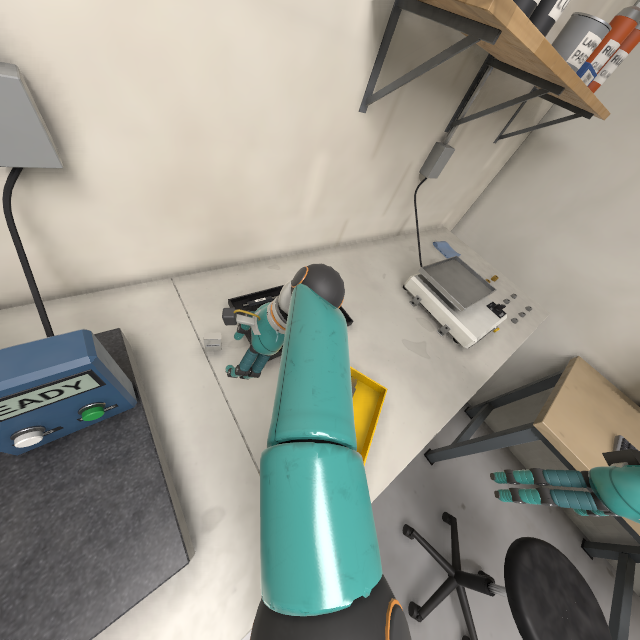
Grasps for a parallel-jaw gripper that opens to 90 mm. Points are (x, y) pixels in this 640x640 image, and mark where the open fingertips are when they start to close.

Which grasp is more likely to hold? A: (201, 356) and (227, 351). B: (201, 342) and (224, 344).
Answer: B

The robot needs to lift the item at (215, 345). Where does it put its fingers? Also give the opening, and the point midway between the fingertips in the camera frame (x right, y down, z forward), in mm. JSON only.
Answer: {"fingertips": [[197, 342], [228, 344]], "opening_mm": 66, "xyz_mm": [-244, 54, 547]}

